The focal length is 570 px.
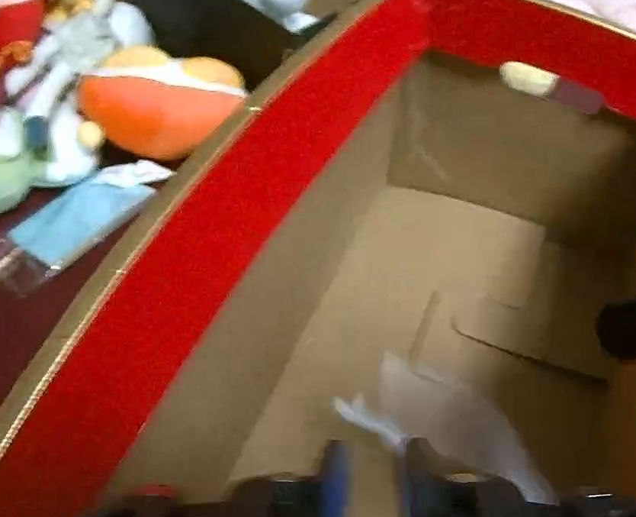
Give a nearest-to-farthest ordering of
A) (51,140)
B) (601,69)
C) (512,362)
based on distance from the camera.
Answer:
(601,69), (512,362), (51,140)

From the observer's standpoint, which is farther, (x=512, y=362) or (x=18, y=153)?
(x=18, y=153)

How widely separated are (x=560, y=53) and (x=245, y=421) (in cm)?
36.5

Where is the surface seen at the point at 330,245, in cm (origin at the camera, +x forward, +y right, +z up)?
(46.5, 1.0, 1.1)

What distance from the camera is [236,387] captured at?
36.4 centimetres

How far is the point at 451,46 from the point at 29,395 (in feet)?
1.300

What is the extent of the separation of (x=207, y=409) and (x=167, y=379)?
0.078m

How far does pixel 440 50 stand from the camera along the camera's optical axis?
0.448 metres

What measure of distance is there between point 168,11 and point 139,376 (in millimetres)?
670

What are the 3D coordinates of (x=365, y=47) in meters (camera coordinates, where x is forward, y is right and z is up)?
(0.357, 0.029, 0.138)

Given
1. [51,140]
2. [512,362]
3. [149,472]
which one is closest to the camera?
[149,472]

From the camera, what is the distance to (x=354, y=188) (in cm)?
46.7

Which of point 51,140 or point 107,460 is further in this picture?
point 51,140

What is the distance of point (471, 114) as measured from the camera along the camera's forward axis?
1.584ft

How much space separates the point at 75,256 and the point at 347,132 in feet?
1.276

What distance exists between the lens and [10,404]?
0.173m

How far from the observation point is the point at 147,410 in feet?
0.787

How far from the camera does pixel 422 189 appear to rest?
566 millimetres

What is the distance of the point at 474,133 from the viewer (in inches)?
19.47

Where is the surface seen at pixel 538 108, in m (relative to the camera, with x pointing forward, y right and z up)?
(0.450, 0.183, 0.131)

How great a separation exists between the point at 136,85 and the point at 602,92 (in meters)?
0.494

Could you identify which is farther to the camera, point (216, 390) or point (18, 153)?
point (18, 153)

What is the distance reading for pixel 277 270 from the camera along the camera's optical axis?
368 mm
